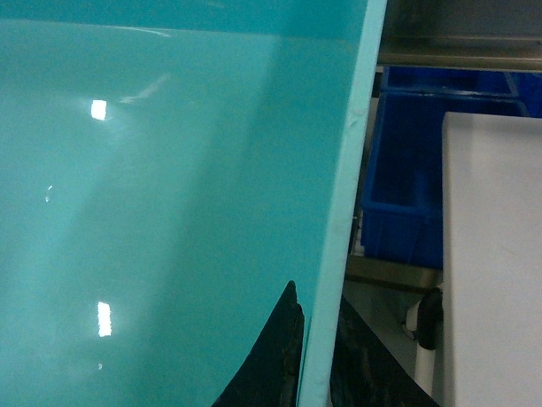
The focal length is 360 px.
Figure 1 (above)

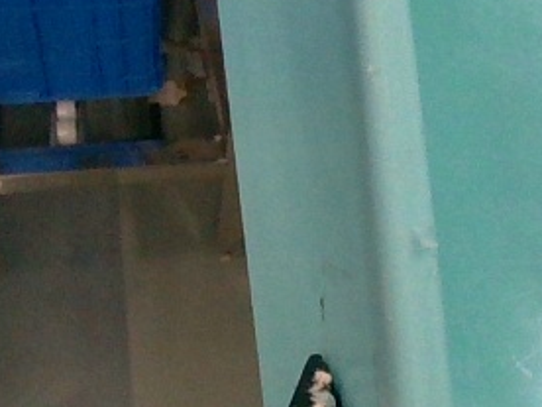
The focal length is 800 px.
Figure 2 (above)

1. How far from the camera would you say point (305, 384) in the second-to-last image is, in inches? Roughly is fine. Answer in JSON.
{"value_in": 3}
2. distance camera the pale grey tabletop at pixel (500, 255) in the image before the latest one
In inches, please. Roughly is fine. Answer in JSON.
{"value_in": 12}
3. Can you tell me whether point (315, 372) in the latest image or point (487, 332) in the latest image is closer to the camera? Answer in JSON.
{"value": "point (315, 372) in the latest image"}
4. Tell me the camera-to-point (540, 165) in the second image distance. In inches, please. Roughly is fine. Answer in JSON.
{"value_in": 7}
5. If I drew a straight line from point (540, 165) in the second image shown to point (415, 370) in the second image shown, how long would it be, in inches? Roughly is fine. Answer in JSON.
{"value_in": 5}
